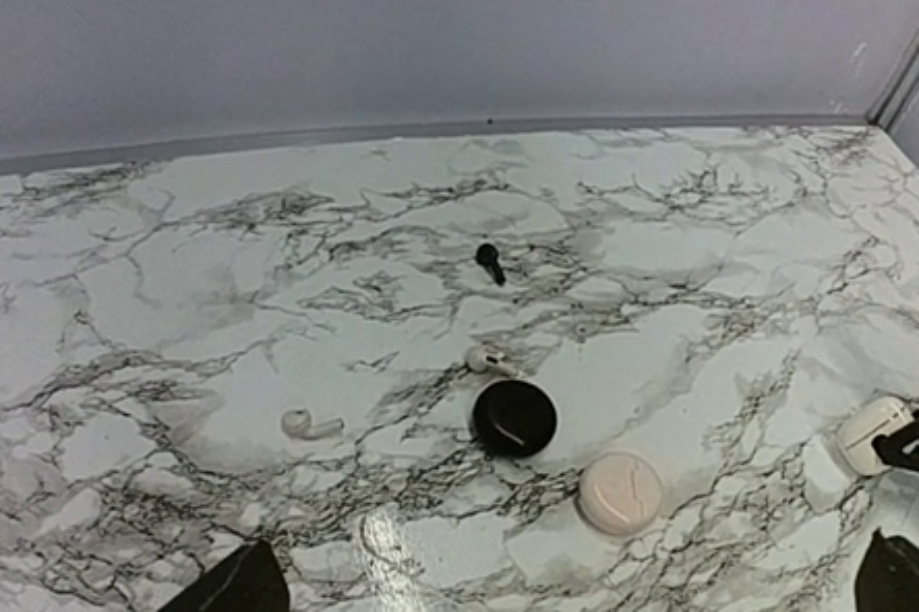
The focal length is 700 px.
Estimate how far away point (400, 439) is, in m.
0.381
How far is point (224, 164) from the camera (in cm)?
49.6
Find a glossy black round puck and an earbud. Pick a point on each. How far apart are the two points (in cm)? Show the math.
Glossy black round puck: pixel (514, 420), depth ≈ 38.9 cm
Earbud: pixel (485, 360), depth ≈ 42.8 cm
Offset across the image ≈ 3.4 cm
Depth offset = 42.8 - 38.9 = 3.9 cm
Straight-line distance = sqrt(offset across the image^2 + depth offset^2) = sqrt(3.4^2 + 3.9^2) = 5.2 cm
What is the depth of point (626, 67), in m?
0.654
